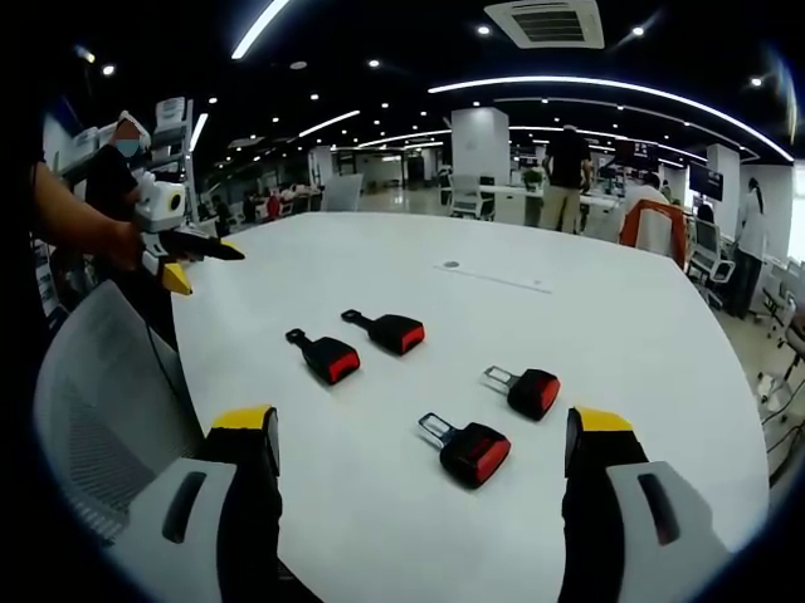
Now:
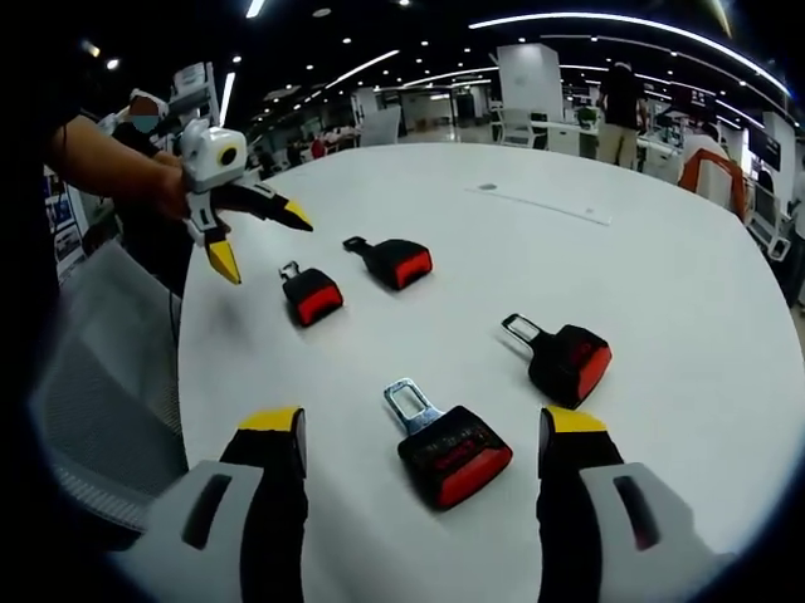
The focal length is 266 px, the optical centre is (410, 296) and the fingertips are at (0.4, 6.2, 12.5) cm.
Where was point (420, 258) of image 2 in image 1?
[417, 330]
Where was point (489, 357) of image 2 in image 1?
[479, 395]
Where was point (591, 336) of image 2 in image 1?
[545, 373]
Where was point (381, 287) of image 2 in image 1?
[386, 352]
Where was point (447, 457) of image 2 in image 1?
[475, 448]
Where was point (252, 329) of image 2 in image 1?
[277, 385]
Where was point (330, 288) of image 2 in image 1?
[351, 354]
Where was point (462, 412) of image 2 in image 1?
[475, 426]
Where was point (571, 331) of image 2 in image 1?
[531, 372]
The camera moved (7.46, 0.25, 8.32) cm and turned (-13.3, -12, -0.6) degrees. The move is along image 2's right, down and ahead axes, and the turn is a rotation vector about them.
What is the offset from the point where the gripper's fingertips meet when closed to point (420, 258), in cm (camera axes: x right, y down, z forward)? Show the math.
Match in image 1: (417, 330)
Lens distortion: small
Without the rotation = (417, 330) rotated by (13.3, 12, 0.6) degrees = (474, 268)
Disparity in x = 474 - 420 = 54 px
Pixels from centre = 474 - 410 = 64 px
Depth = (focal length * move right - pixels from centre * move ahead) / disparity = (266 * 7.46 - 64 * 8.32) / 54 = (1984.36 - 532.48) / 54 = 1451.88 / 54 = 26.9 cm
Right of the camera = (x - centre x) * depth / focal length = (420 - 410) * 26.9 / 266 = 1.0 cm
Down from the camera = (y - centre y) * depth / focal length = (258 - 296) * 26.9 / 266 = -3.8 cm
Offset = (right, down, depth) - fingertips = (1.0, -3.8, 26.9) - (0.4, 6.2, 12.5) = (0.6, -10.0, 14.4) cm
Between the fingers? no
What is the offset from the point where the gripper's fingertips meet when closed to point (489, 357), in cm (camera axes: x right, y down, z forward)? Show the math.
Match in image 1: (479, 395)
Lens distortion: small
Without the rotation = (479, 395) rotated by (13.3, 12, 0.6) degrees = (536, 335)
Disparity in x = 536 - 489 = 47 px
Pixels from centre = 536 - 410 = 126 px
Depth = (focal length * move right - pixels from centre * move ahead) / disparity = (266 * 7.46 - 126 * 8.32) / 47 = (1984.36 - 1048.32) / 47 = 936.04 / 47 = 19.9 cm
Right of the camera ~ 6.2 cm
Down from the camera ~ 4.8 cm
Offset = (right, down, depth) - fingertips = (6.2, 4.8, 19.9) - (0.4, 6.2, 12.5) = (5.8, -1.4, 7.4) cm
Between the fingers? no
